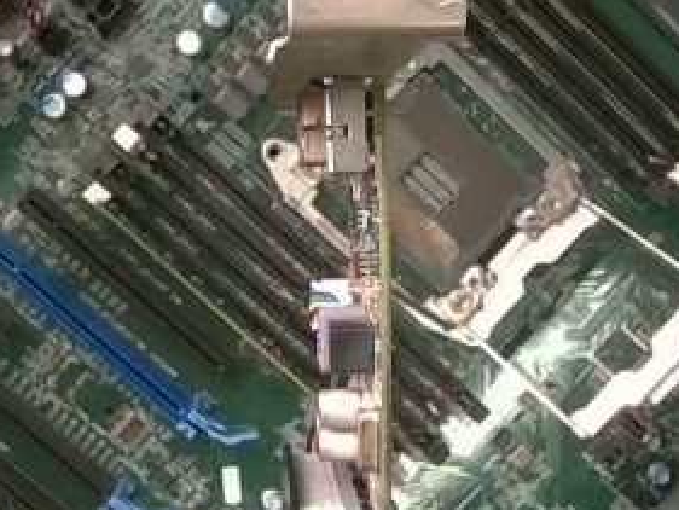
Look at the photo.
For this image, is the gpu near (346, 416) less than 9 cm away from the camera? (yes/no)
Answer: no
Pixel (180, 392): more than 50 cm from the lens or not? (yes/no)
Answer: no
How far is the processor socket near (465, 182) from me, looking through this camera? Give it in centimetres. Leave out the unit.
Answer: 33.1
